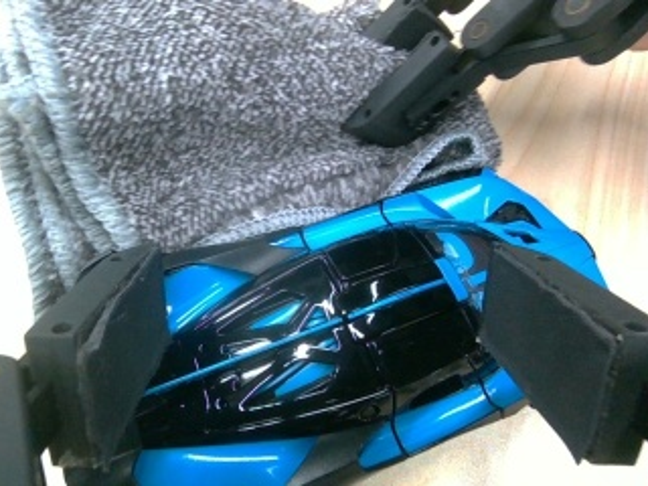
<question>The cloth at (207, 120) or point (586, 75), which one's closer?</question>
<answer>The cloth at (207, 120)</answer>
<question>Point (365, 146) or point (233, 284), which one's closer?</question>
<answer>Point (233, 284)</answer>
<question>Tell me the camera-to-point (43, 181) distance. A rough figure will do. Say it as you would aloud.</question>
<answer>Four inches</answer>
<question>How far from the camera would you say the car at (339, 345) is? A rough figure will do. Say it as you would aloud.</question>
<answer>Four inches</answer>
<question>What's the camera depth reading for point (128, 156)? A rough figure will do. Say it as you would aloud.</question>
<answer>Five inches</answer>
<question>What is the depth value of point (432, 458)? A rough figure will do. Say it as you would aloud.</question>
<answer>Five inches</answer>
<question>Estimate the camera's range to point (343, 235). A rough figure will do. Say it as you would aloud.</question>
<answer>Five inches</answer>
